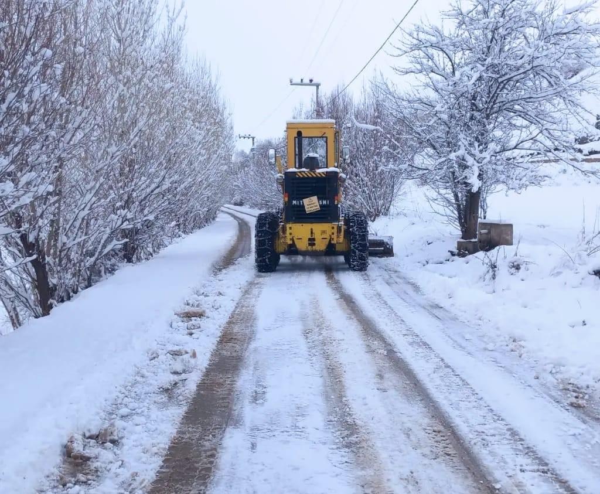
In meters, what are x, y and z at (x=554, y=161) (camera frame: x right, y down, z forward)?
(5.30, -1.78, 11.51)

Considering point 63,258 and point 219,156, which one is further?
point 219,156

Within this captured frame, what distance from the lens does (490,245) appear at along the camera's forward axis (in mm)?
11609

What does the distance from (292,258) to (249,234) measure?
8.72 meters

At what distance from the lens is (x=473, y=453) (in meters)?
3.72

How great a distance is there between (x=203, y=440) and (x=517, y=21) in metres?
10.2

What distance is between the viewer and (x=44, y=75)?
6.42 meters

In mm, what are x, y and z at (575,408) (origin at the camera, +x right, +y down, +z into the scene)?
(2223, 1302, 4461)

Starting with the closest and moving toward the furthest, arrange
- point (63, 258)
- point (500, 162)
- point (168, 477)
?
point (168, 477) → point (63, 258) → point (500, 162)

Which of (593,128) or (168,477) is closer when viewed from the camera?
(168,477)

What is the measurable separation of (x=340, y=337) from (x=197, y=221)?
2265cm

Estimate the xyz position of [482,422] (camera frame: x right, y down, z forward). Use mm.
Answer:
(1392, 1336, 4211)

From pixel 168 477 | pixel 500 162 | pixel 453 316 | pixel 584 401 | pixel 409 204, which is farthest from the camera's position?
pixel 409 204

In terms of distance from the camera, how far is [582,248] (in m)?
8.72

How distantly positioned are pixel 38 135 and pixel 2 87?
2.32 feet

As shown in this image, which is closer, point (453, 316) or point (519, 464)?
point (519, 464)

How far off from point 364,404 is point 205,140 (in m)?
18.9

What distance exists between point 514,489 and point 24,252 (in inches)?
299

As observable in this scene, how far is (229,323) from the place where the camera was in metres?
7.35

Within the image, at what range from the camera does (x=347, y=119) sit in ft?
74.7

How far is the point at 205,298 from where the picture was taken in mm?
8828

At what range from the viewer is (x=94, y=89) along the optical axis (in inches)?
327

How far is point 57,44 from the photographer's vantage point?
6.72 meters
